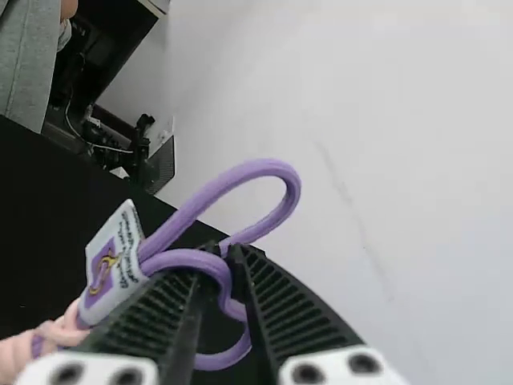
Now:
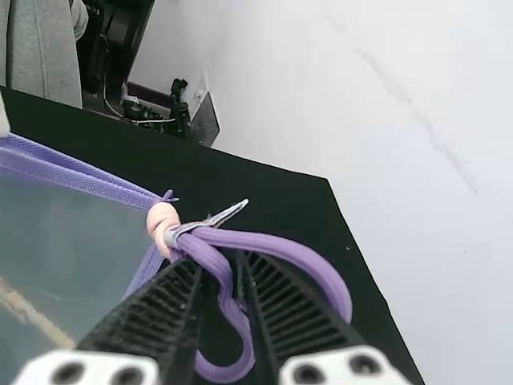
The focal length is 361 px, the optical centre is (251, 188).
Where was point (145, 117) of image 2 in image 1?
[103, 142]
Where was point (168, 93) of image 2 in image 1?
[133, 125]
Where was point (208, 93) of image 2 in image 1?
[172, 136]
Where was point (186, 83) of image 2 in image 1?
[153, 120]
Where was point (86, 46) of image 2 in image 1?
[62, 58]
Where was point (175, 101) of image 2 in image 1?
[137, 134]
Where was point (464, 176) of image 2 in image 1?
[384, 282]
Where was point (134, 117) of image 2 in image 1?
[91, 140]
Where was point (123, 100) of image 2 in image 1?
[84, 120]
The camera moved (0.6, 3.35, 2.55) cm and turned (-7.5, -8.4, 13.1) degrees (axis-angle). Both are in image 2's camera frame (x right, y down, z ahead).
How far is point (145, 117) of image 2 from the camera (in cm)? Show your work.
Same point in image 1: (103, 142)
Lens distortion: small
Corrected for the turn = (103, 142) rotated by (7.5, 8.4, -13.1) degrees = (148, 125)
Shift in y = 125 - 117 = 8 px, too small to triangulate
Depth ≈ 178.5 cm
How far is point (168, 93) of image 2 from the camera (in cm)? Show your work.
Same point in image 1: (133, 125)
Lens distortion: small
Corrected for the turn = (133, 125) rotated by (7.5, 8.4, -13.1) degrees = (170, 101)
Shift in y = 101 - 93 = 8 px, too small to triangulate
Depth ≈ 192.4 cm
